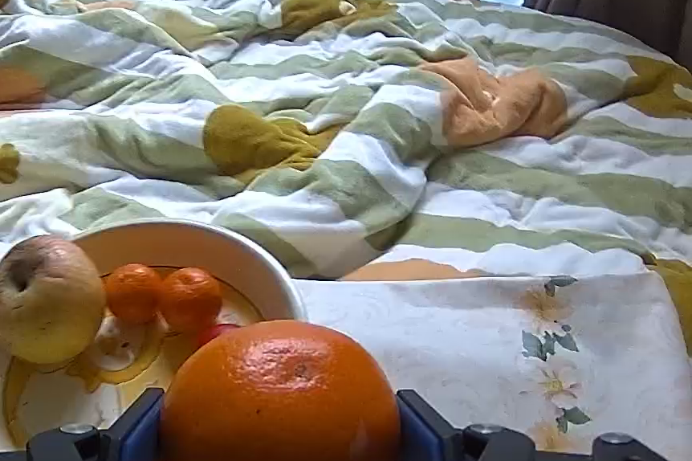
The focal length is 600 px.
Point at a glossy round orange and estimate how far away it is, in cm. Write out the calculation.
Location: (189, 291)
Opposite edges: (190, 267), (190, 332)
Apparent size = 332 - 267 = 65 px
Real size: about 3.6 cm
Depth = focal length * real size / apparent size = 600 * 3.6 / 65 = 33.2 cm
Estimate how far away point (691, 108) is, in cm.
79.4
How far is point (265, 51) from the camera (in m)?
1.003
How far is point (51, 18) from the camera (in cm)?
88.9
